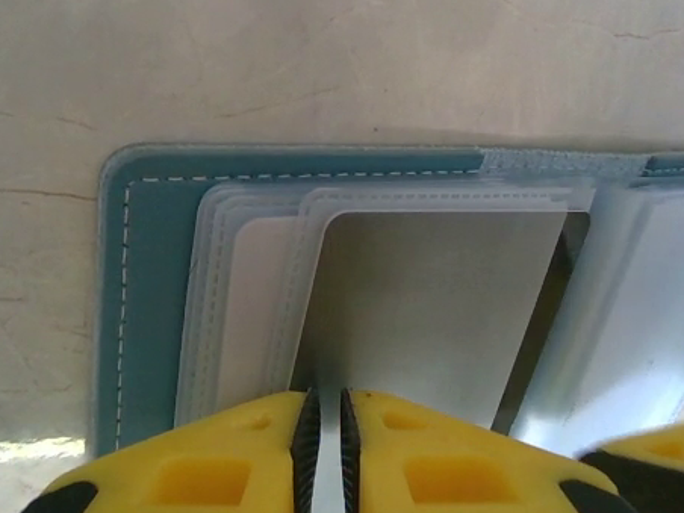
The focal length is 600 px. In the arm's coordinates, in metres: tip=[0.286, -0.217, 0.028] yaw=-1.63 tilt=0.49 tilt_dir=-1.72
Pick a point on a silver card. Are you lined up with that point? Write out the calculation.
Silver card: at (436, 300)
Where the gripper would land: (314, 403)
Error right in the picture ≈ 0.022 m
Error up in the picture ≈ 0.012 m
Picture right, in the arm's axes = (cos(yaw), sin(yaw)) = (cos(-1.63), sin(-1.63)) = (-0.059, -0.998)
Picture up, in the arm's axes = (-sin(yaw), cos(yaw)) = (0.998, -0.059)
Move = error right × picture right + error up × picture up = 0.022 × (-0.059, -0.998) + 0.012 × (0.998, -0.059) = (0.011, -0.023) m
Target = tip + move = (0.286, -0.217) + (0.011, -0.023) = (0.297, -0.240) m
Distance to move = √(0.011² + (-0.023)²) = 0.025 m
Lined up (within 0.02 m)? 0.025 ≥ 0.02, so no
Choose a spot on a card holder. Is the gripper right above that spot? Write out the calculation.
Card holder: at (149, 285)
Where the gripper would land: (314, 403)
Error right in the picture ≈ -0.022 m
Error up in the picture ≈ 0.027 m
Picture right, in the arm's axes = (cos(yaw), sin(yaw)) = (cos(-1.63), sin(-1.63)) = (-0.059, -0.998)
Picture up, in the arm's axes = (-sin(yaw), cos(yaw)) = (0.998, -0.059)
Move = error right × picture right + error up × picture up = -0.022 × (-0.059, -0.998) + 0.027 × (0.998, -0.059) = (0.028, 0.020) m
Target = tip + move = (0.286, -0.217) + (0.028, 0.020) = (0.314, -0.197) m
Distance to move = √(0.028² + 0.020²) = 0.034 m
Lined up (within 0.02 m)? 0.034 ≥ 0.02, so no
